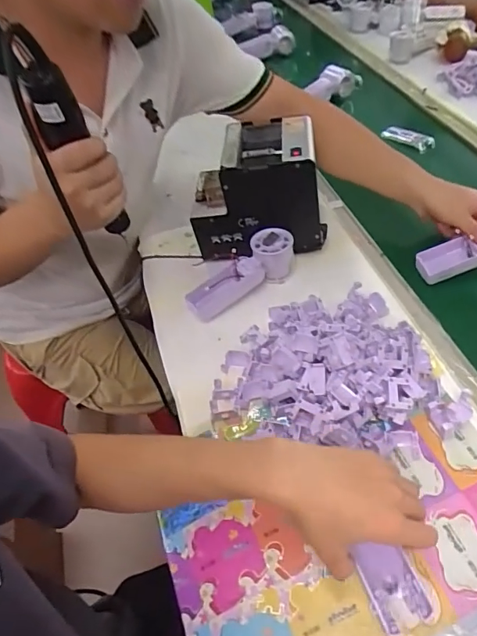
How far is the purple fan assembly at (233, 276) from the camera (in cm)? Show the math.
Edge pixels: (199, 319), (292, 237)
Real size ≈ 17.5 cm
Apparent size = sqrt((292 - 199)^2 + (319 - 237)^2) = 124 px
Focal length ≈ 450 px
Depth = focal length * real size / apparent size = 450 * 17.5 / 124 = 63.5 cm
